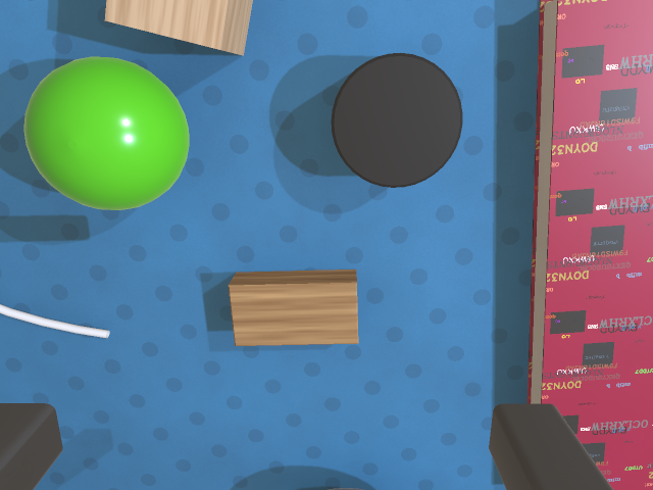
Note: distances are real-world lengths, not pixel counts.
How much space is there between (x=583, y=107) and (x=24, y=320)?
0.878 ft

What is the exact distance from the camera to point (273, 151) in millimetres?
221

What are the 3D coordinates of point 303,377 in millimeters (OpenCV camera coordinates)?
(-12, 67, 255)

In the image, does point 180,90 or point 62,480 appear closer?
point 180,90

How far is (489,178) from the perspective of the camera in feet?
0.72

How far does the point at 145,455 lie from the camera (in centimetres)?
27.5

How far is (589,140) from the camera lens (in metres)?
0.19

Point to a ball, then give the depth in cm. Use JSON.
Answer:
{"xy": [106, 133], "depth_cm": 16.7}

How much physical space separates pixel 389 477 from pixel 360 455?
21 mm

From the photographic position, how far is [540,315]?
0.23m

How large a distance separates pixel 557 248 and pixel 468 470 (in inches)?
5.35

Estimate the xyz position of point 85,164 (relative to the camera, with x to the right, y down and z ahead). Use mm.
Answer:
(-80, -27, 169)

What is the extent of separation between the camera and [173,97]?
190 millimetres

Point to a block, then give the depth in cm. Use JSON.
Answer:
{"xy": [294, 307], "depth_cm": 22.4}

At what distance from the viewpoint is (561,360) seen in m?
0.23

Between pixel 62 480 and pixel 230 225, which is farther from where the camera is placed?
pixel 62 480

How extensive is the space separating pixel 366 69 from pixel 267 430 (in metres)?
0.19

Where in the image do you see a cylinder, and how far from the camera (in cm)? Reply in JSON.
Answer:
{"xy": [397, 119], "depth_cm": 18.6}

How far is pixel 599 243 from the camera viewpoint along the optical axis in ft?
0.68

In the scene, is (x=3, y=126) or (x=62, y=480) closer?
(x=3, y=126)
